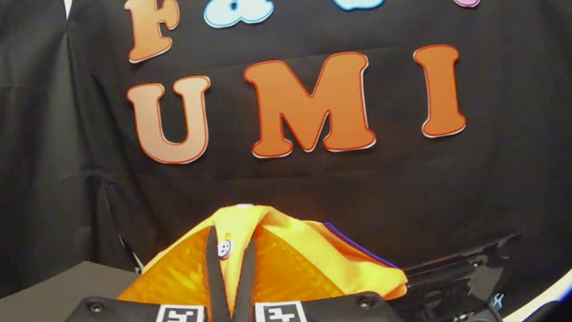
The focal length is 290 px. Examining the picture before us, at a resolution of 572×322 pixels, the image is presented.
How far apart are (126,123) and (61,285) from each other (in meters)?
0.74

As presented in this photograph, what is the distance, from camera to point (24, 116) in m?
0.62

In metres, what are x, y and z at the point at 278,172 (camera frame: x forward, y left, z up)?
(0.906, 0.021, -0.044)

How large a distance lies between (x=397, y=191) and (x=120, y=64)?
1115 mm

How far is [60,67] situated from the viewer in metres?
0.76

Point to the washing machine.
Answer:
(458, 298)

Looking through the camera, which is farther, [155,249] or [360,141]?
[155,249]

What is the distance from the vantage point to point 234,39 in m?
0.83

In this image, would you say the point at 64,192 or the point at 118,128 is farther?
the point at 118,128

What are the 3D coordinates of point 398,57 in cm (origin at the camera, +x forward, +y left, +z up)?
(81.2, -37.8, 35.1)

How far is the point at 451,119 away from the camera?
0.83m

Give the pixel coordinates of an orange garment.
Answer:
[294,266]

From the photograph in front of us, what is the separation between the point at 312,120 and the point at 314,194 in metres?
0.27

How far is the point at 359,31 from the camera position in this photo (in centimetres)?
80.4

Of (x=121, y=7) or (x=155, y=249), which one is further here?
(x=155, y=249)

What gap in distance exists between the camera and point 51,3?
0.67 m

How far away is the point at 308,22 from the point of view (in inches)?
31.87

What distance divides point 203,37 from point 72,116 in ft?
1.96

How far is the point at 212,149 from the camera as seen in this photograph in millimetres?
908
